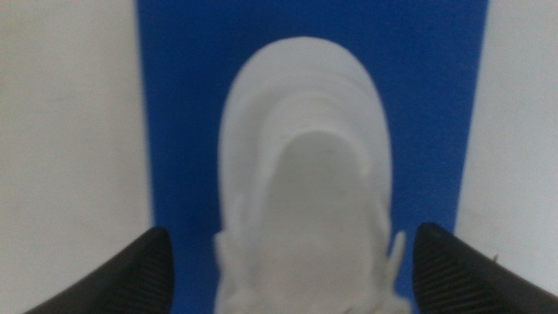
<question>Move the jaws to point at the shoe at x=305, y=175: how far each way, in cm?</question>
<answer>0.4 centimetres right, 1.6 centimetres up.</answer>
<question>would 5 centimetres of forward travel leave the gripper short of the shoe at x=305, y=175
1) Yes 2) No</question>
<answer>2</answer>
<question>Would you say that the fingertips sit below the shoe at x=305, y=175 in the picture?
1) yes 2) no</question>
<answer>1</answer>
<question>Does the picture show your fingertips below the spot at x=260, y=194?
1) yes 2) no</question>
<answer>1</answer>
